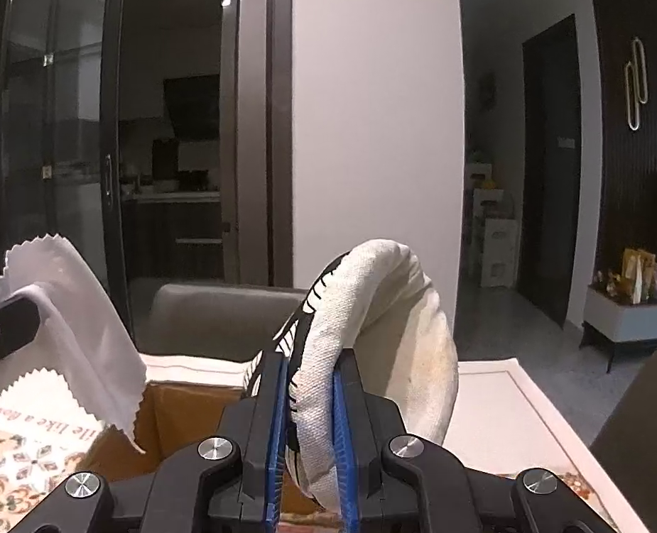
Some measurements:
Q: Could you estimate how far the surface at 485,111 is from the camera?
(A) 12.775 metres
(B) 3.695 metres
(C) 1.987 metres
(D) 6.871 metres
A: B
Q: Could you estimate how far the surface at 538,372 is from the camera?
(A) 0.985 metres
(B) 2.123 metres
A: B
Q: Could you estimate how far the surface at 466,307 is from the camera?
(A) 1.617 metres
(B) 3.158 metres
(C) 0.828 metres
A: B
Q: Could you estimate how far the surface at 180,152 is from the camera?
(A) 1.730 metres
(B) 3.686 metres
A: B
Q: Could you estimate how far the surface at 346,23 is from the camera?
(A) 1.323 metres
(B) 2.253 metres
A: A
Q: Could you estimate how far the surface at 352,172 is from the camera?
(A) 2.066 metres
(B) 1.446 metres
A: B
